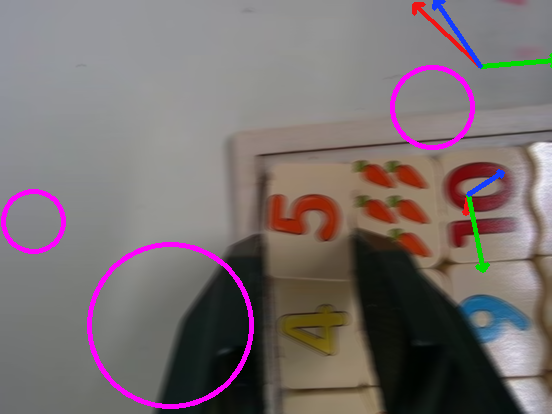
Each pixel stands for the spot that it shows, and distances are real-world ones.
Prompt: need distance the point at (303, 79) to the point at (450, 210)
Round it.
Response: Looks like 6 centimetres.

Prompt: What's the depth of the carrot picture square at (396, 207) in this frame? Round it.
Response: Around 11 centimetres.

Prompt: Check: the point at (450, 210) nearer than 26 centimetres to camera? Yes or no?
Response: yes

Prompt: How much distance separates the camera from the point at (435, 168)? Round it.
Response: It's roughly 11 centimetres from the lens.

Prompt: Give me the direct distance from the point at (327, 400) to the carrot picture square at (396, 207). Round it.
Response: roughly 6 centimetres

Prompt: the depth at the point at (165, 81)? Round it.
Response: I'd say 12 centimetres.

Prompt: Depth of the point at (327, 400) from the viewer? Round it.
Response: Roughly 10 centimetres from the viewpoint.

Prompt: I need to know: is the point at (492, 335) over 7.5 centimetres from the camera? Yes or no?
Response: yes

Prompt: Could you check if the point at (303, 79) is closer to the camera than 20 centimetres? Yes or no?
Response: yes

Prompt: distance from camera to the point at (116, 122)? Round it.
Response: Depth: 12 centimetres.

